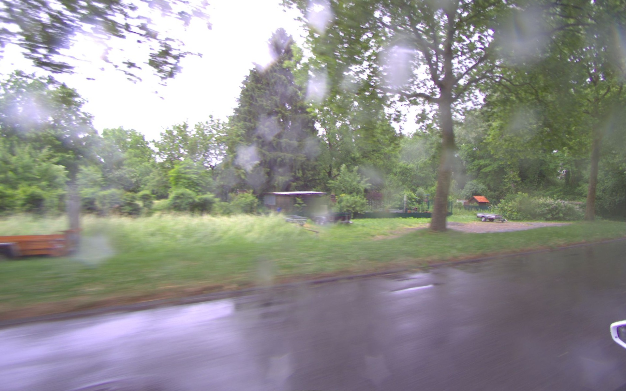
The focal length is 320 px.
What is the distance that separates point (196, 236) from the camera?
49.3 feet

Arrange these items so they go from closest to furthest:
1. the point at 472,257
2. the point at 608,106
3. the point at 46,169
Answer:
the point at 472,257, the point at 608,106, the point at 46,169

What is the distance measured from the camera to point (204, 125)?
37.1 meters

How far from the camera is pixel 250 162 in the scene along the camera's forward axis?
3468 cm

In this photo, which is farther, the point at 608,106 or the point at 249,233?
the point at 608,106

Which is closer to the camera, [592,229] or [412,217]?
[592,229]

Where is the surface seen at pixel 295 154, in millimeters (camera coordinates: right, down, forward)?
(-2302, -4866, 37213)

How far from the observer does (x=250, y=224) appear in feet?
57.3

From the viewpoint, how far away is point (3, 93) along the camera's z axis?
36551 millimetres

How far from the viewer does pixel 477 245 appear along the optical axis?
865 cm

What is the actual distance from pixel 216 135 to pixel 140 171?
77.5 ft

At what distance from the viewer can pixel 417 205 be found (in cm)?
4021

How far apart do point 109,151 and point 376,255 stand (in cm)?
6239

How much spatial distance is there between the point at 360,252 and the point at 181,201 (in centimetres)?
2003

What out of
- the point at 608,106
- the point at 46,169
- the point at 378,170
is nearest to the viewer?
the point at 608,106

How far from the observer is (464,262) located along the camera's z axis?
8.04 m

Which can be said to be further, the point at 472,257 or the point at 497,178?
the point at 497,178

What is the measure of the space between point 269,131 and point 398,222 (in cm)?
1902

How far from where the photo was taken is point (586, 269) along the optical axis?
6.79m

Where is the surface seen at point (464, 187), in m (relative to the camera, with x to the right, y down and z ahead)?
(29.00, -1.86, 62.49)

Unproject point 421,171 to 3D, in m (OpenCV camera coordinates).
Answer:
(23.45, -5.49, 70.92)

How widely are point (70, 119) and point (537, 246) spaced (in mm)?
54798

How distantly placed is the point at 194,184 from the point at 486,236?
24370 millimetres
